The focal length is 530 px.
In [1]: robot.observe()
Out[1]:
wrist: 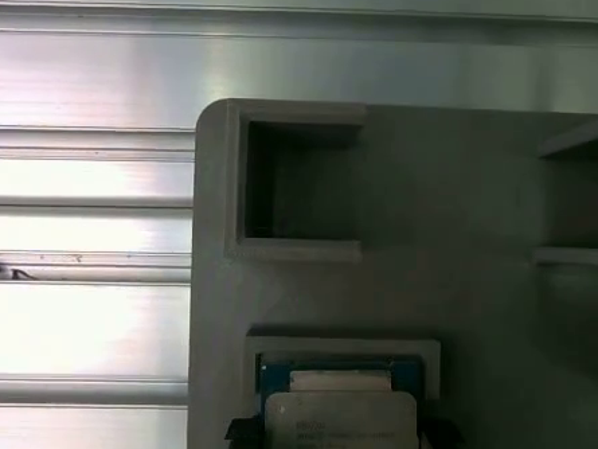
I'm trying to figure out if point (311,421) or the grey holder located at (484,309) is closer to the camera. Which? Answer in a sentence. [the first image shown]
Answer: Point (311,421) and the grey holder located at (484,309) differ in depth, and the closer of them is point (311,421).
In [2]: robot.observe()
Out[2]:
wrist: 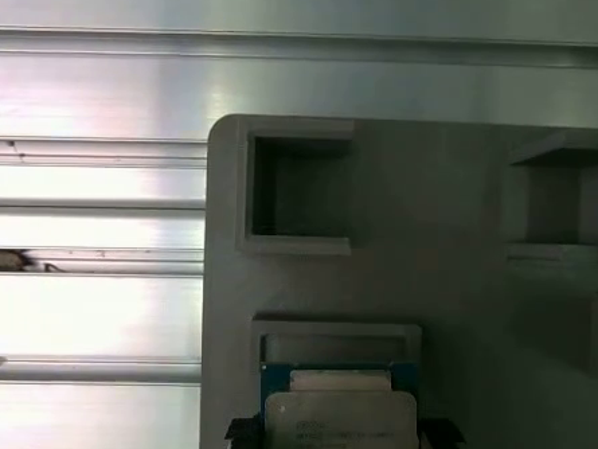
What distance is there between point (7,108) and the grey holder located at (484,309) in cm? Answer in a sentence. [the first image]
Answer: The distance from point (7,108) to the grey holder located at (484,309) is 16.7 cm.
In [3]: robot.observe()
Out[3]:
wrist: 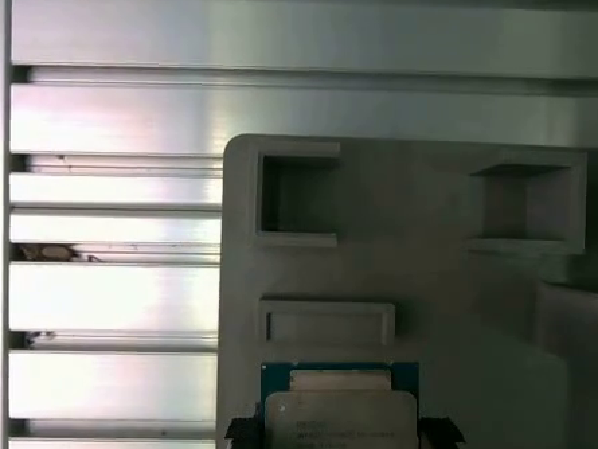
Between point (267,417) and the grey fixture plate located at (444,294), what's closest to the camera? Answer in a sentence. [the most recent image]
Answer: Weighing point (267,417) against the grey fixture plate located at (444,294) for camera distance, the nearer is point (267,417).
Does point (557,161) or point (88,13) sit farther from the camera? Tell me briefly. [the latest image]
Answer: For point (557,161) versus point (88,13), the deeper object is point (88,13).
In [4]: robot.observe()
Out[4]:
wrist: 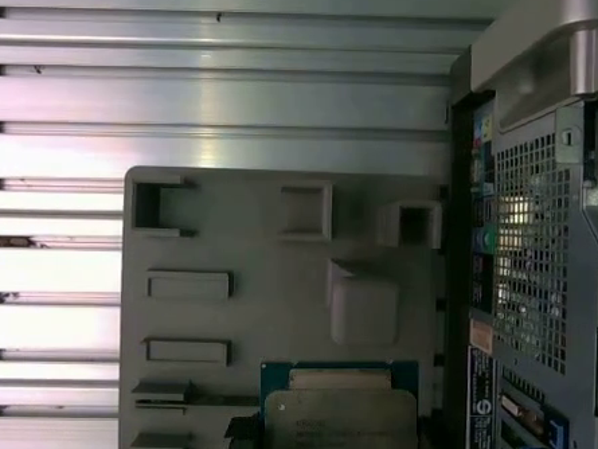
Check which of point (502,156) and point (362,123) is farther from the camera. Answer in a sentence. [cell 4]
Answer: Comparing point (502,156) with point (362,123), the object at greater depth is point (362,123).
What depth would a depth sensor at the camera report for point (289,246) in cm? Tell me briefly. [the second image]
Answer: In camera coordinates, point (289,246) has a depth of 15.3 cm.
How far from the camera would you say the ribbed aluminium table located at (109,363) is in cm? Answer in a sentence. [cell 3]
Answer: Judging by eye, the ribbed aluminium table located at (109,363) is 24.1 cm from the camera.
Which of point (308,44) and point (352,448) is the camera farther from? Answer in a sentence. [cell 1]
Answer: Between point (308,44) and point (352,448), the object deeper in the scene is point (308,44).
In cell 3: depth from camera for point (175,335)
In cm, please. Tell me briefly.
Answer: The camera sees point (175,335) at a depth of 24.1 cm.
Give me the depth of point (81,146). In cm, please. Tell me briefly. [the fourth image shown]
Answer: Point (81,146) appears at a camera distance of 36.7 cm.
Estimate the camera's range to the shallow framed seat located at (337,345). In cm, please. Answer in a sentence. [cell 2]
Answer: Seen from the camera, the shallow framed seat located at (337,345) lies at a depth of 17.9 cm.
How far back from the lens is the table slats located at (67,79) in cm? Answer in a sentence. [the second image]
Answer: Judging by eye, the table slats located at (67,79) are 19.7 cm from the camera.
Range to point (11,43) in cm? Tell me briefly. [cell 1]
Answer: Looking through the camera, point (11,43) is about 17.3 cm away.
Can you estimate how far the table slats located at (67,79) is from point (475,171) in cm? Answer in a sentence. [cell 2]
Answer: Point (475,171) and the table slats located at (67,79) are 15.2 cm apart.
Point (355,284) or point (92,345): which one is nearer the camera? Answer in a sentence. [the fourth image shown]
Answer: Point (355,284) and point (92,345) differ in depth, and the closer of them is point (355,284).
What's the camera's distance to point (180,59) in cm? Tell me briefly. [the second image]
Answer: The z-distance from the camera to point (180,59) is 19.6 cm.
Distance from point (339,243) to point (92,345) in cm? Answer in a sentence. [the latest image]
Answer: The actual distance between point (92,345) and point (339,243) is close to 18.5 cm.
